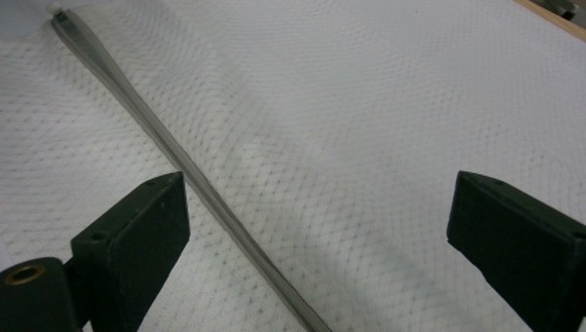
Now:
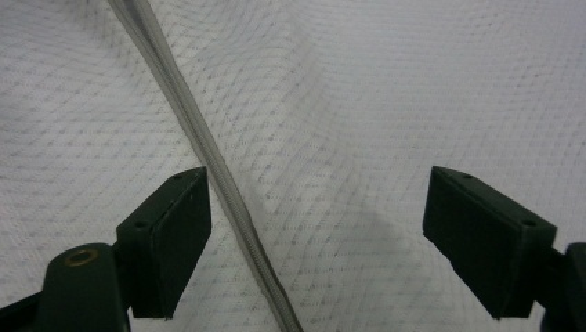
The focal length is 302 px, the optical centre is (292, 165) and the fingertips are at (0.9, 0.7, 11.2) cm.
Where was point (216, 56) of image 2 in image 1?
[164, 78]
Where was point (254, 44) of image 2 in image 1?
[193, 67]
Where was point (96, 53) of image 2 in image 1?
[69, 93]
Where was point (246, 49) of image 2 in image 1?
[187, 71]
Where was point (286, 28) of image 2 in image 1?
[212, 52]
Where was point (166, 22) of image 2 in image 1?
[123, 63]
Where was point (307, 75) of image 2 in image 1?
[236, 84]
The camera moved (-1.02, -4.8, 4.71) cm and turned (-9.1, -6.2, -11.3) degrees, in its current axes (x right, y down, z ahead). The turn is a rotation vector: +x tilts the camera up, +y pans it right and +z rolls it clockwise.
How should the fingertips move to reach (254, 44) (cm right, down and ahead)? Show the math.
Same point in image 1: (193, 67)
Lens distortion: small
Corrected for the turn = (193, 67) rotated by (9.1, 6.2, 11.3) degrees = (249, -1)
Shift in y = -1 - 44 = -45 px
Pixels from centre = -1 - 165 = -166 px
Depth = (focal length * move down - pixels from centre * move ahead) / shift = (302 * (-4.8) - (-166) * 4.71) / (-45) = (-1449.6 - (-781.86)) / (-45) = -667.74 / (-45) = 14.8 cm
Right of the camera = (x - centre x) * depth / focal length = (254 - 292) * 14.8 / 302 = -1.9 cm
Down from the camera = (y - centre y) * depth / focal length = (44 - 165) * 14.8 / 302 = -5.9 cm
Offset = (right, down, depth) - fingertips = (-1.9, -5.9, 14.8) - (0.9, 0.7, 11.2) = (-2.8, -6.6, 3.6) cm
Between the fingers? no
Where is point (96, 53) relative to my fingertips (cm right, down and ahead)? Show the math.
Same point in image 1: (69, 93)
Lens distortion: small
Corrected for the turn = (69, 93) rotated by (9.1, 6.2, 11.3) degrees = (126, 7)
Shift in y = 7 - 53 = -46 px
Pixels from centre = 7 - 165 = -158 px
Depth = (focal length * move down - pixels from centre * move ahead) / shift = (302 * (-4.8) - (-158) * 4.71) / (-46) = (-1449.6 - (-744.18)) / (-46) = -705.42 / (-46) = 15.3 cm
Right of the camera ~ -10.1 cm
Down from the camera ~ -5.8 cm
Offset = (right, down, depth) - fingertips = (-10.1, -5.8, 15.3) - (0.9, 0.7, 11.2) = (-11.0, -6.5, 4.1) cm
Between the fingers? no
